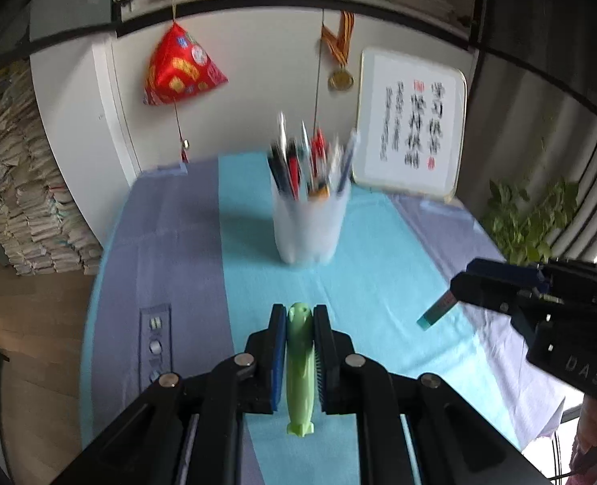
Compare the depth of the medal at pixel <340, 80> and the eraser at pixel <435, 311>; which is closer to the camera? eraser
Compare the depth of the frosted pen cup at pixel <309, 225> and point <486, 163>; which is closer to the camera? frosted pen cup at pixel <309, 225>
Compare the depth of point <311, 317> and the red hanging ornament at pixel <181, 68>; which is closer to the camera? point <311, 317>
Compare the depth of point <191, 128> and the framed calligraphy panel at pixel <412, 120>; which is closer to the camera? framed calligraphy panel at pixel <412, 120>
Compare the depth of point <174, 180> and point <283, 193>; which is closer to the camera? point <283, 193>
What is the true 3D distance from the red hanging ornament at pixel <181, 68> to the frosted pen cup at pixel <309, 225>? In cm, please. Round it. 41
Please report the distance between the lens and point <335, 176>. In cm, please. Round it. 23
